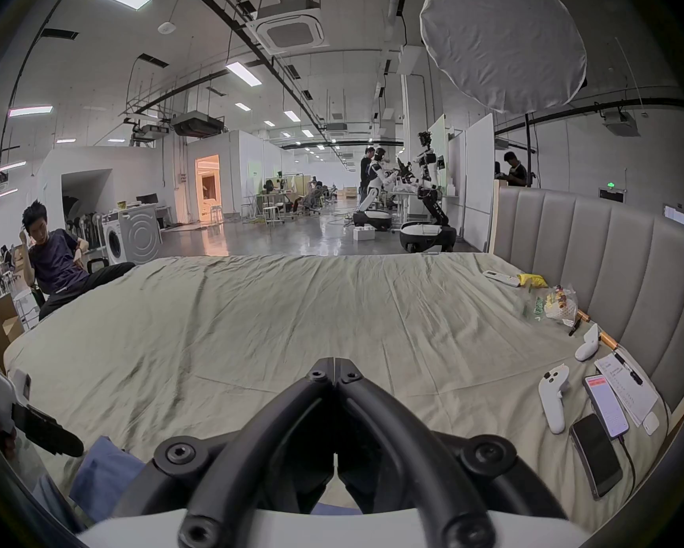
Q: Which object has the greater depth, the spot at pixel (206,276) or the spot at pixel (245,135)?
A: the spot at pixel (245,135)
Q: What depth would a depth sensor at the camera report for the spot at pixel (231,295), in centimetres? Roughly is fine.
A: 65 cm
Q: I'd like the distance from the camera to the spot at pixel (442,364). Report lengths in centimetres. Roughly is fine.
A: 38 cm
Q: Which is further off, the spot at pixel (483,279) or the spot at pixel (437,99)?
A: the spot at pixel (437,99)
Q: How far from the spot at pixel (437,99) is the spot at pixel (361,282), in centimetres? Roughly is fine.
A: 654 cm
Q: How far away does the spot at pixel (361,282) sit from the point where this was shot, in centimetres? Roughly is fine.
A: 74 cm
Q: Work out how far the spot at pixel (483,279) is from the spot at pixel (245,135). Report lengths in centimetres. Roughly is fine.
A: 786 cm
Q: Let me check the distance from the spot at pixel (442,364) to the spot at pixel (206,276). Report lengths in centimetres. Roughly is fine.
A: 86 cm
